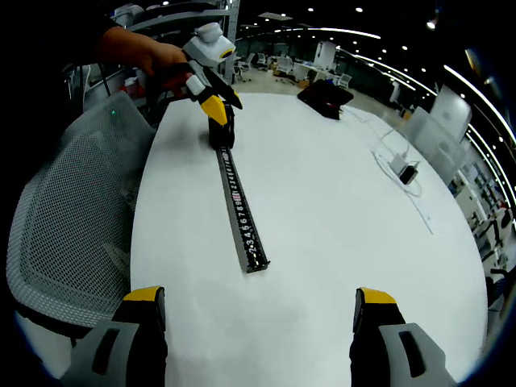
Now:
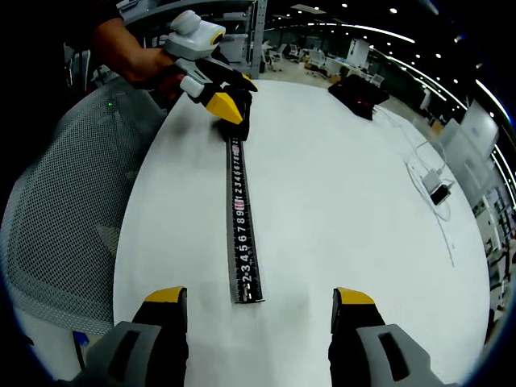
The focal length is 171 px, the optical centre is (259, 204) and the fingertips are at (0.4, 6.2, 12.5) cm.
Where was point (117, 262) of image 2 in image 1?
[131, 269]
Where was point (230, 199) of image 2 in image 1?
[229, 195]
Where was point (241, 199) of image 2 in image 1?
[237, 193]
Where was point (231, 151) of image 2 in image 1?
[222, 157]
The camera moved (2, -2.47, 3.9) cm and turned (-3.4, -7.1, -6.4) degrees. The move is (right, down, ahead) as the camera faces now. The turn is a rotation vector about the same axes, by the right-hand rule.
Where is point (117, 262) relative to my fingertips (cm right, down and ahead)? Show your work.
Match in image 1: (131, 269)
Lens distortion: too large to triangulate
Depth: about 13.8 cm
Right of the camera: about -16.3 cm
Down from the camera: about 6.6 cm
From the fingertips = (right, down, depth) - fingertips = (-16.3, 6.6, 13.8) - (0.4, 6.2, 12.5) = (-16.7, 0.4, 1.3) cm
Is that point where the fingertips would close? no
